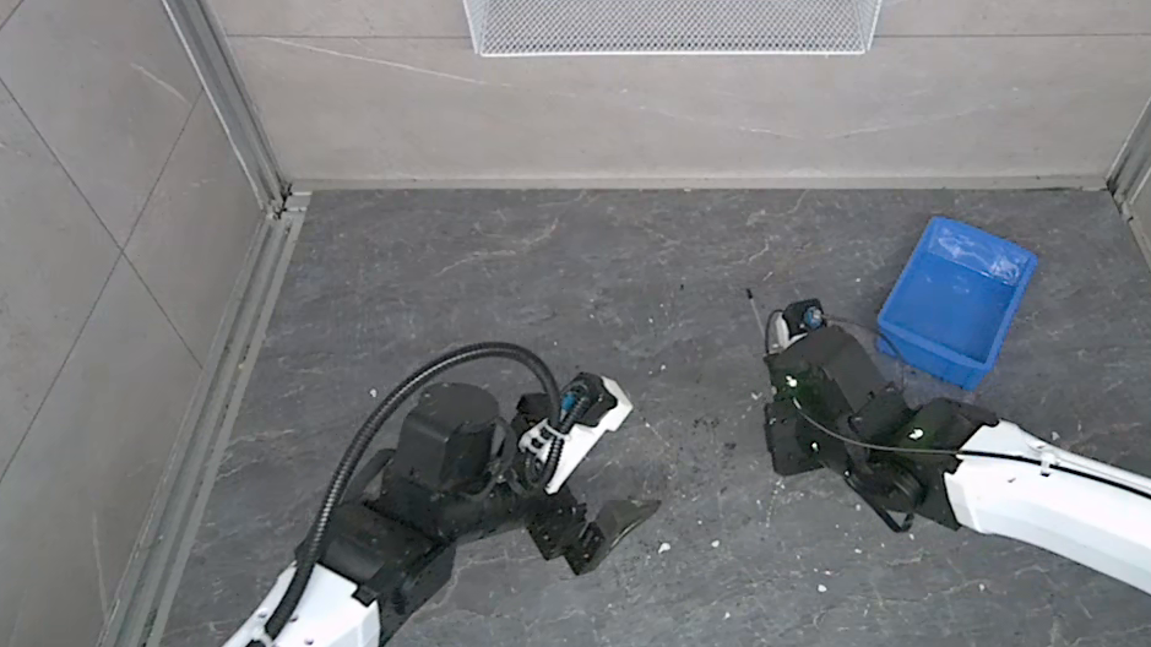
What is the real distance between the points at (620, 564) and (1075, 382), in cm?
56.4
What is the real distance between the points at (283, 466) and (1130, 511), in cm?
82.7
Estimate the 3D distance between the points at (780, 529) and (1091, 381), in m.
0.420
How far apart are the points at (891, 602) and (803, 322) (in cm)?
31.1
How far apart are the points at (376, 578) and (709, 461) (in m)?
0.478
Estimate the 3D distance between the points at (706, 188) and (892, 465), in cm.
66.7
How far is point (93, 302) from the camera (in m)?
0.893
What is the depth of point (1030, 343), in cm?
107.8
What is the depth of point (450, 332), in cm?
107.8
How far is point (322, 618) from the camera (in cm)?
52.6
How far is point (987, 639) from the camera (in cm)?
85.4
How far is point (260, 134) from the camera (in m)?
1.193
